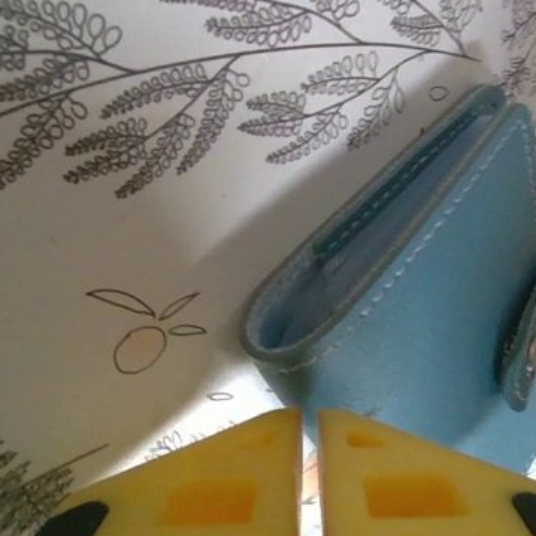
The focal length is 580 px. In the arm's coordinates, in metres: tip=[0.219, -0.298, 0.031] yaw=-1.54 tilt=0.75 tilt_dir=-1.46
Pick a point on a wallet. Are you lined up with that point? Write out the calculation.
Wallet: pixel (411, 317)
Spot straight below the gripper: (242, 384)
Offset right in the picture ≈ 0.022 m
Offset up in the picture ≈ 0.013 m
Picture right, in the arm's axes = (cos(yaw), sin(yaw)) = (cos(-1.54), sin(-1.54)) = (0.031, -1.000)
Picture up, in the arm's axes = (-sin(yaw), cos(yaw)) = (1.000, 0.031)
Move = offset right × picture right + offset up × picture up = 0.022 × (0.031, -1.000) + 0.013 × (1.000, 0.031) = (0.014, -0.022) m
Target = tip + move = (0.219, -0.298) + (0.014, -0.022) = (0.233, -0.320) m
Length of the move = √(0.014² + (-0.022)²) = 0.026 m
Lined up (within 0.02 m)? 0.026 ≥ 0.02, so no
